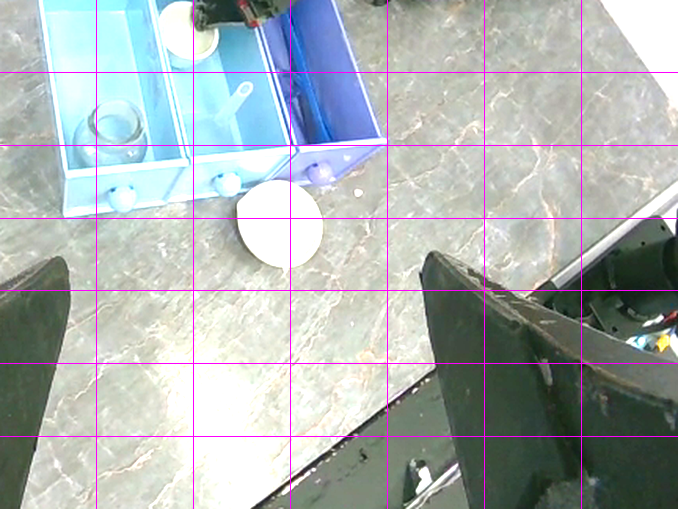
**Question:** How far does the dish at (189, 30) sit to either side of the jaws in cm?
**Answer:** 4.5 left

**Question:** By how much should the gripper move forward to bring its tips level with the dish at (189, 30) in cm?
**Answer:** 31.0

